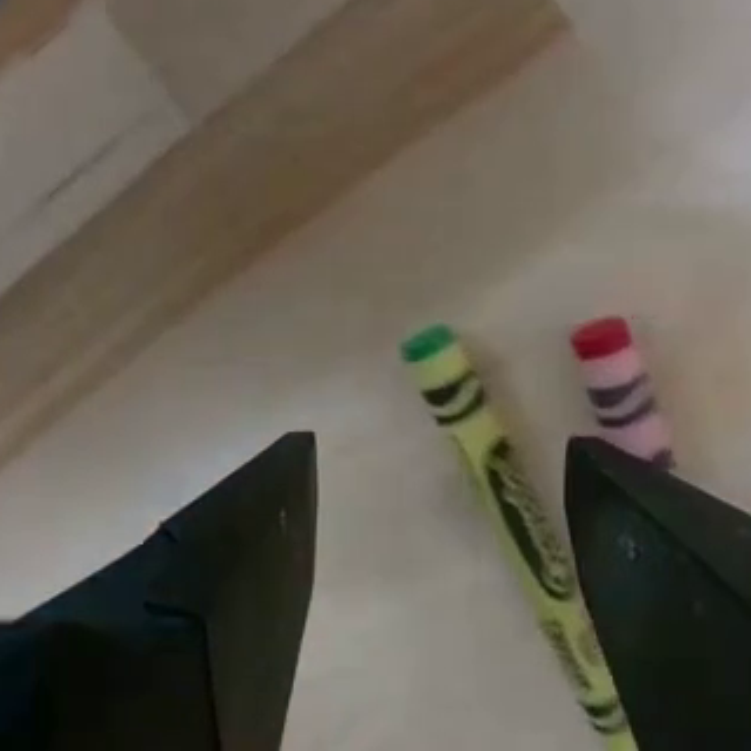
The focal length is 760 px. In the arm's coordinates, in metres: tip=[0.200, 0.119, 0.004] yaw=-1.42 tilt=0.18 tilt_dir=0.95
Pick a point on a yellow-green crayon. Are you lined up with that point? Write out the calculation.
Yellow-green crayon: pixel (508, 496)
Going straight down, the gripper lands at: (448, 446)
Error right in the image ≈ 0.009 m
Error up in the image ≈ -0.007 m
Image right, in the arm's axes = (cos(yaw), sin(yaw)) = (cos(-1.42), sin(-1.42)) = (0.150, -0.989)
Image up, in the arm's axes = (-sin(yaw), cos(yaw)) = (0.989, 0.150)
Move = error right × image right + error up × image up = 0.009 × (0.150, -0.989) + (-0.007) × (0.989, 0.150) = (-0.006, -0.010) m
Goal = tip + move = (0.200, 0.119) + (-0.006, -0.010) = (0.194, 0.109) m
Distance to move = √((-0.006)² + (-0.010)²) = 0.012 m
Lined up (within 0.02 m)? 0.012 < 0.02, so yes
